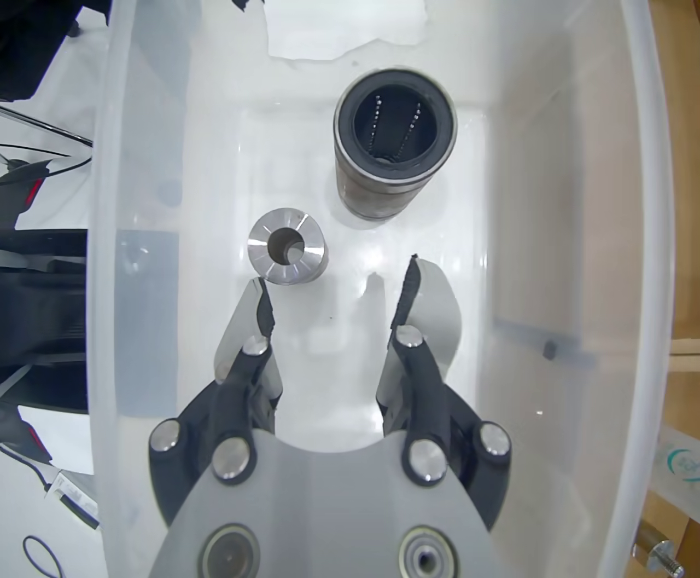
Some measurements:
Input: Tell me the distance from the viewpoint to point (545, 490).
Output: 11.4 cm
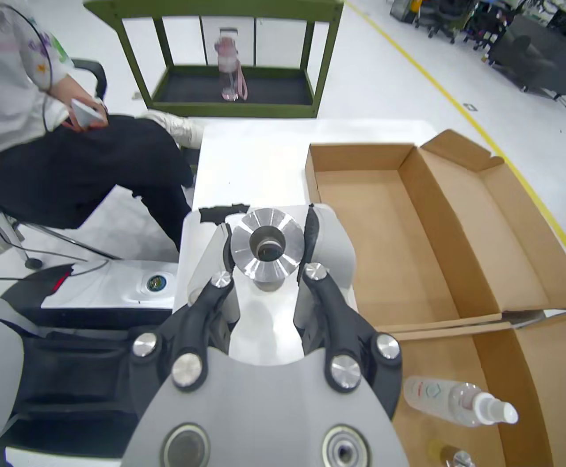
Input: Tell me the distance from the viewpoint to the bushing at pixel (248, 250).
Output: 10.7 cm
